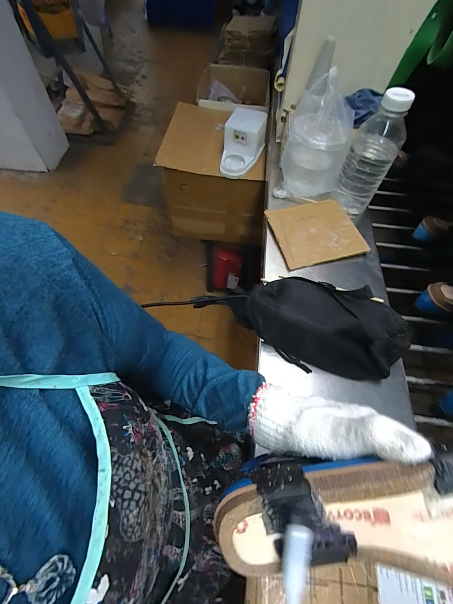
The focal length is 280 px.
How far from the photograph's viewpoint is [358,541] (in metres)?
0.179

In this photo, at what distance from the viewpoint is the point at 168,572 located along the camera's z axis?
29.7cm

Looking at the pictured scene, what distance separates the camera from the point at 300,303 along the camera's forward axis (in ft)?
1.374

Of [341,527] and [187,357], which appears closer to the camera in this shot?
[341,527]

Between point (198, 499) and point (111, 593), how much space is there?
0.716 ft

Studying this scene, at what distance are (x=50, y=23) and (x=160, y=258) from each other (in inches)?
60.43

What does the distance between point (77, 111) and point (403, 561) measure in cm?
288.8

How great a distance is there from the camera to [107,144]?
2113mm

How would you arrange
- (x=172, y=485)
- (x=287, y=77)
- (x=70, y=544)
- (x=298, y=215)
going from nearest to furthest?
(x=70, y=544), (x=172, y=485), (x=298, y=215), (x=287, y=77)

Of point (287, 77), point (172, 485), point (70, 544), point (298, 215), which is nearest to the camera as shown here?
point (70, 544)

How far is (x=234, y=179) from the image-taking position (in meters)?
0.826

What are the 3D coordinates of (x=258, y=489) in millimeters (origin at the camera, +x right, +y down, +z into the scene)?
(23, 134, 200)

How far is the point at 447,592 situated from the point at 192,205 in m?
0.985

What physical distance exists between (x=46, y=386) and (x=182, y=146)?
85.4 centimetres

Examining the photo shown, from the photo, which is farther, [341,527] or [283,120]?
[283,120]

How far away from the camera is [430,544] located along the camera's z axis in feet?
0.547

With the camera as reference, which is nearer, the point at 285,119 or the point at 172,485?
the point at 172,485

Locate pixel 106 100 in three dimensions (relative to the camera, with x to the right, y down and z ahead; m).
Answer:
(-0.981, -1.648, 2.283)

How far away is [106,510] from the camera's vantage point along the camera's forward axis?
16.2 centimetres

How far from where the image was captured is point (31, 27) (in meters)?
1.662

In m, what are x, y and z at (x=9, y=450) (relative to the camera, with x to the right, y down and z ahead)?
(-0.109, 0.075, 0.141)

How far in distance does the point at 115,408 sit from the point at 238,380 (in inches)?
4.94

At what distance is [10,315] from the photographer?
0.502ft
